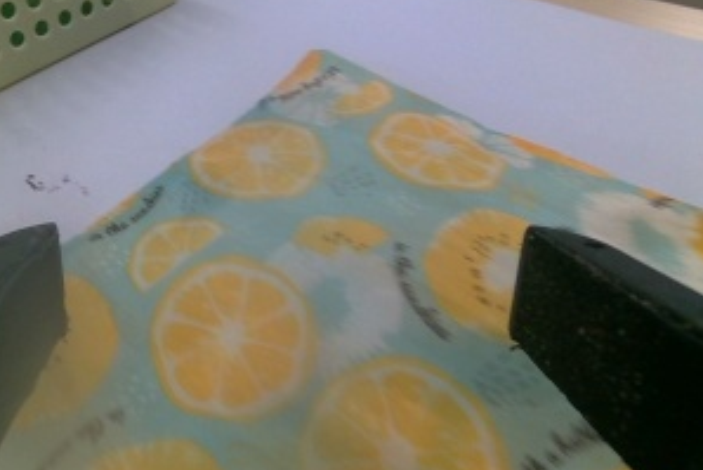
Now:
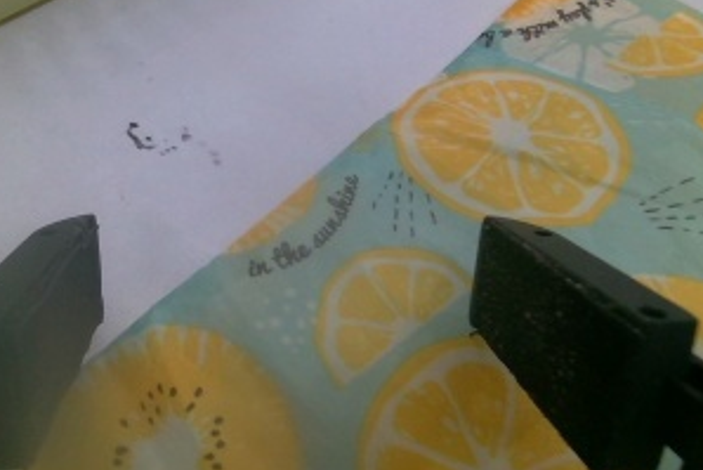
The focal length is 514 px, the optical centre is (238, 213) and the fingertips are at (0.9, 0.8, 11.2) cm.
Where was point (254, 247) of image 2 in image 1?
[95, 229]
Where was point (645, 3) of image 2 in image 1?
[352, 75]
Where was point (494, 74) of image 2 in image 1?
[258, 123]
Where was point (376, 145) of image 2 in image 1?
[177, 168]
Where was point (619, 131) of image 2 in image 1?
[322, 147]
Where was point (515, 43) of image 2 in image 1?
[277, 104]
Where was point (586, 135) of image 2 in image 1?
[302, 150]
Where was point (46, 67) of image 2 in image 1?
out of view
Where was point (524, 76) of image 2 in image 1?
[275, 122]
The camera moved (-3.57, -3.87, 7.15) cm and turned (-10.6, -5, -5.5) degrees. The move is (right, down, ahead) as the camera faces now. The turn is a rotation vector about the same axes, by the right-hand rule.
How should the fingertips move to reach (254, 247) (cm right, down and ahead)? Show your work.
In image 1: (95, 229)
Lens distortion: small
With the camera's turn undone = (95, 229) rotated by (10.6, 5, 5.5) degrees = (144, 122)
Disparity in y = 122 − 247 = -125 px
Pixels from centre = 122 − 213 = -91 px
Depth = (focal length × move down − pixels from centre × move ahead) / disparity = (514 × (-3.87) − (-91) × 7.15) / (-125) = (-1989.18 − (-650.65)) / (-125) = -1338.53 / (-125) = 10.7 cm
Right of the camera = (x − centre x) × depth / focal length = (254 − 238) × 10.7 / 514 = 0.3 cm
Down from the camera = (y − centre y) × depth / focal length = (247 − 213) × 10.7 / 514 = 0.7 cm
From the fingertips = (right, down, depth) − fingertips = (0.3, 0.7, 10.7) − (0.9, 0.8, 11.2) = (-0.6, -0.1, -0.5) cm
If I closed now, would that point be between the fingertips? yes
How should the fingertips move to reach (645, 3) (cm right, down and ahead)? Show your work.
In image 1: (352, 75)
Lens distortion: small
With the camera's turn undone = (352, 75) rotated by (10.6, 5, 5.5) degrees = (429, -23)
Disparity in x = 429 − 645 = -216 px
Pixels from centre = 429 − 238 = 191 px
Depth = (focal length × move right − pixels from centre × move ahead) / disparity = (514 × (-3.57) − 191 × 7.15) / (-216) = (-1834.98 − 1365.65) / (-216) = -3200.63 / (-216) = 14.8 cm
Right of the camera ≈ 11.9 cm
Down from the camera ≈ -6.1 cm
From the fingertips = (right, down, depth) − fingertips = (11.9, -6.1, 14.8) − (0.9, 0.8, 11.2) = (11.0, -6.9, 3.6) cm
If I closed now, would that point be between the fingertips? no
